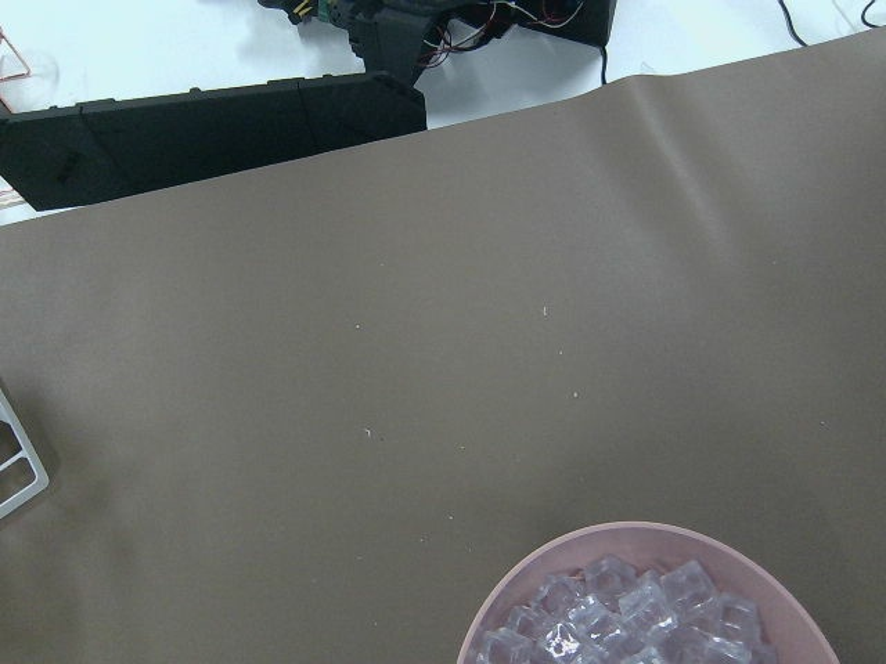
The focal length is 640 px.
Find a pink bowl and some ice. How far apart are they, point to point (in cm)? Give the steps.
Pink bowl: pixel (662, 547), depth ≈ 36.3 cm
Ice: pixel (611, 577), depth ≈ 37.8 cm
Gap in the image plane ≈ 3.4 cm
Depth gap = 37.8 - 36.3 = 1.5 cm
Total distance = √(gap in the image plane² + depth gap²) = √(3.4² + 1.5²) = 3.7 cm
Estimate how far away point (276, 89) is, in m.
0.543
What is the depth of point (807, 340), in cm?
49.0
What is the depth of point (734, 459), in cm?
45.4
